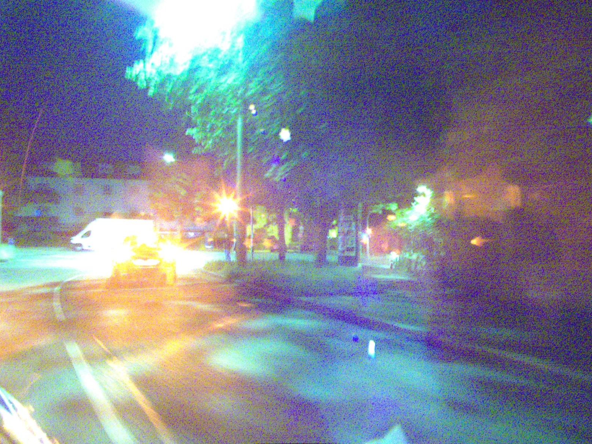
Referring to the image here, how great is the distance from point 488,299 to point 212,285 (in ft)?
27.3

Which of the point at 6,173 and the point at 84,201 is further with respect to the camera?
the point at 84,201

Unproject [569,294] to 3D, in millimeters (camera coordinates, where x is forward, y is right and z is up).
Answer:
(7449, 5584, -1440)

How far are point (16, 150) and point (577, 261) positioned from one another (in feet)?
126

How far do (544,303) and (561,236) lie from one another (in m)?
1.45

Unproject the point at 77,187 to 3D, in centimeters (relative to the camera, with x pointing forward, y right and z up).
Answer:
(4576, -2682, 415)

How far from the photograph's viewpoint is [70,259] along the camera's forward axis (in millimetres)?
30001

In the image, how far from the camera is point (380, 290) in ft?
36.4

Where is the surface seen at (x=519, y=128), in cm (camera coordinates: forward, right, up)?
(699, 427, 174)

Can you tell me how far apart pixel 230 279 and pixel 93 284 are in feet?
15.6

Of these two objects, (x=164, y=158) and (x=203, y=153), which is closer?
(x=203, y=153)

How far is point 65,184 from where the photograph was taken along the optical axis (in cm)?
4537

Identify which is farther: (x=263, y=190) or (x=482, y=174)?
(x=263, y=190)

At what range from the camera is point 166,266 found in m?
10.3

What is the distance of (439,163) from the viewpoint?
9277 mm

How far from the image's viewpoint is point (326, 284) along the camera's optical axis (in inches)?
412

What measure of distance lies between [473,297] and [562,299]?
391 cm

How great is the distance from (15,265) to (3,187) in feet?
46.2

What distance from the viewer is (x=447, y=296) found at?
12.0 metres

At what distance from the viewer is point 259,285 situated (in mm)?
10336

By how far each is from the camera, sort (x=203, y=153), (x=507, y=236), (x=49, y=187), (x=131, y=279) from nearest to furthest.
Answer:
1. (x=131, y=279)
2. (x=507, y=236)
3. (x=203, y=153)
4. (x=49, y=187)

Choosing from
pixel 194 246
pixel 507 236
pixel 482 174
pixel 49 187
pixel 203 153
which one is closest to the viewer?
pixel 482 174

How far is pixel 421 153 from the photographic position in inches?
339
